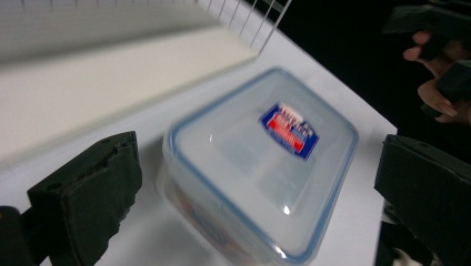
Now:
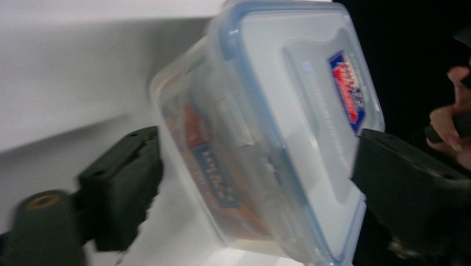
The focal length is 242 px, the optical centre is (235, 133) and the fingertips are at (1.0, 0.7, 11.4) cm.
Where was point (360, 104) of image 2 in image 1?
[306, 133]
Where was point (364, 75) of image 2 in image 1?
[314, 106]
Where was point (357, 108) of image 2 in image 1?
[302, 138]
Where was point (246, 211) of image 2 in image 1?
[232, 243]
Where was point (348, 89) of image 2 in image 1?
[288, 129]
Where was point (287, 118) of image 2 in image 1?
[224, 177]
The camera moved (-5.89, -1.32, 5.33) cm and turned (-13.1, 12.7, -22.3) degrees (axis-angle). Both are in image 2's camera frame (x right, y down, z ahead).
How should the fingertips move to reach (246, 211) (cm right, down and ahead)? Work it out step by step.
Match in image 1: (232, 243)
Lens distortion: small
Without the rotation = (232, 243) rotated by (13.1, -12.7, 22.3) degrees = (150, 167)
Disparity in x = 150 - 246 = -96 px
Pixels from centre = 150 - 235 = -85 px
Depth = (focal length × move right - pixels from centre × move ahead) / disparity = (242 × (-5.89) - (-85) × 5.33) / (-96) = (-1425.38 - (-453.05)) / (-96) = -972.33 / (-96) = 10.1 cm
Right of the camera = (x - centre x) × depth / focal length = (246 - 235) × 10.1 / 242 = 0.5 cm
Down from the camera = (y - centre y) × depth / focal length = (211 - 133) × 10.1 / 242 = 3.3 cm
From the fingertips = (right, down, depth) - fingertips = (0.5, 3.3, 10.1) - (1.0, 0.7, 11.4) = (-0.5, 2.6, -1.3) cm
Would closing now pinch that exact spot? no
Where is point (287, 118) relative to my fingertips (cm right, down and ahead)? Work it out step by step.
Match in image 1: (224, 177)
Lens distortion: small
Without the rotation = (224, 177) rotated by (13.1, -12.7, 22.3) degrees = (165, 105)
Disparity in x = 165 - 287 = -122 px
Pixels from centre = 165 - 235 = -70 px
Depth = (focal length × move right - pixels from centre × move ahead) / disparity = (242 × (-5.89) - (-70) × 5.33) / (-122) = (-1425.38 - (-373.1)) / (-122) = -1052.28 / (-122) = 8.6 cm
Right of the camera = (x - centre x) × depth / focal length = (287 - 235) × 8.6 / 242 = 1.8 cm
Down from the camera = (y - centre y) × depth / focal length = (118 - 133) × 8.6 / 242 = -0.5 cm
From the fingertips = (right, down, depth) - fingertips = (1.8, -0.5, 8.6) - (1.0, 0.7, 11.4) = (0.8, -1.2, -2.8) cm
Would closing now pinch that exact spot? no
